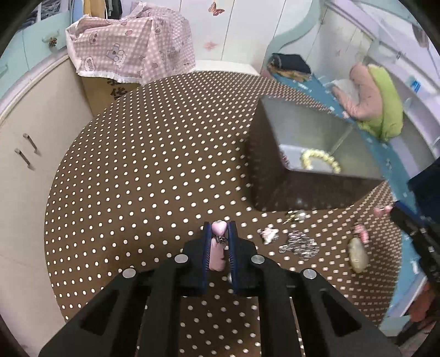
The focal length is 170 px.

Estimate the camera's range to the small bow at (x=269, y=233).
approx. 0.142 meters
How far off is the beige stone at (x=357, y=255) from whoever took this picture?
approx. 0.136 meters
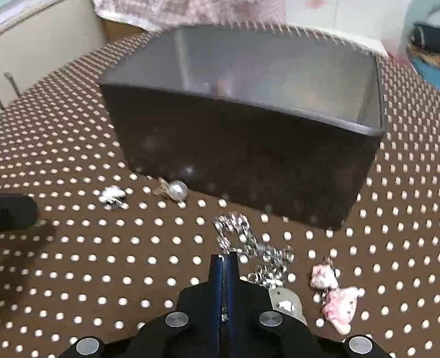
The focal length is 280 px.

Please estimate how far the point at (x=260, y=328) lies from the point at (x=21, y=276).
approx. 0.149 meters
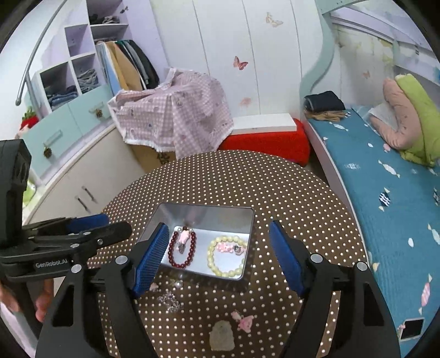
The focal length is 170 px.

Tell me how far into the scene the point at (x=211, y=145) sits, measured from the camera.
approx. 1.153 meters
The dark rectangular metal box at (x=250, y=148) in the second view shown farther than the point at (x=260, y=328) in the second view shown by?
approx. 0.057 meters
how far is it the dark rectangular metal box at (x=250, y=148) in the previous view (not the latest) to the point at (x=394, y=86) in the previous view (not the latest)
approx. 0.235 meters
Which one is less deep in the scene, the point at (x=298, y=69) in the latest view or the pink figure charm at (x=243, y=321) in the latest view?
the pink figure charm at (x=243, y=321) in the latest view
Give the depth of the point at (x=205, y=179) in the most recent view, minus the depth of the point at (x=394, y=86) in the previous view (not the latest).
0.127 meters
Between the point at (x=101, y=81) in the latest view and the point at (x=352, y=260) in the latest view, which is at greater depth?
the point at (x=101, y=81) in the latest view
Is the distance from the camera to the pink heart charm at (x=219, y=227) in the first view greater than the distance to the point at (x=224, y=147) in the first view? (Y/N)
N
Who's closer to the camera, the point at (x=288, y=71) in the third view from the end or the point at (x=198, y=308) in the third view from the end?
the point at (x=198, y=308) in the third view from the end
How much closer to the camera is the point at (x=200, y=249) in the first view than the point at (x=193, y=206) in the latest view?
0.152 meters
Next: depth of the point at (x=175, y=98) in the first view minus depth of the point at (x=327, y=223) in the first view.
approx. 0.082 meters
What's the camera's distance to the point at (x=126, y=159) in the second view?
approx. 0.178 meters
